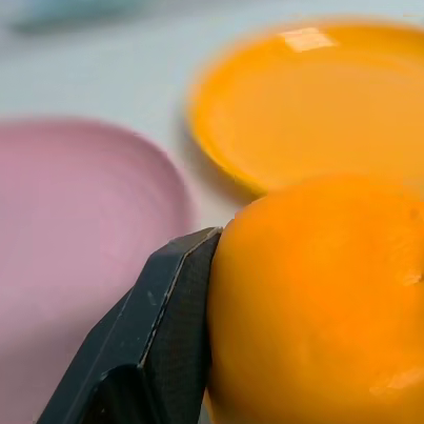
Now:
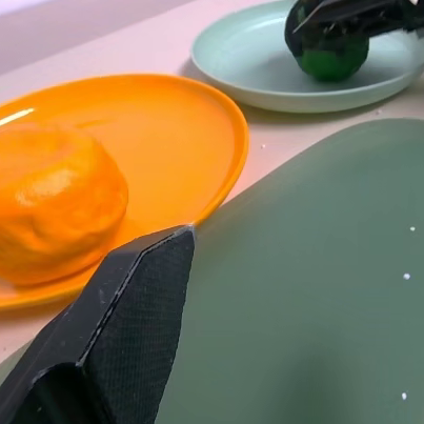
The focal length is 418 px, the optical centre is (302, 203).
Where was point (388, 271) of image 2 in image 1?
out of view
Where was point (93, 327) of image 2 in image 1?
on the gripper
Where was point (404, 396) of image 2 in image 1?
out of view
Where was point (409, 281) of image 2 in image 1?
out of view
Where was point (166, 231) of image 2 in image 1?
on the gripper
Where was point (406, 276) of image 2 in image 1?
out of view
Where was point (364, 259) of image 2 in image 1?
out of view
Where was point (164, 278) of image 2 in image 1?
on the gripper
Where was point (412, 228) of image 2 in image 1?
out of view
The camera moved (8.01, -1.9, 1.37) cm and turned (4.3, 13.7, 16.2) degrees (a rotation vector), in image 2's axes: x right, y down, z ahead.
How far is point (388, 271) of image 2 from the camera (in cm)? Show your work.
In image 1: out of view, so can't triangulate
Depth by eye ~ 18.5 cm
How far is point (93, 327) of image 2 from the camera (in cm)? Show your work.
In image 1: it moves with the camera, so can't triangulate
Depth by eye ~ 6.0 cm
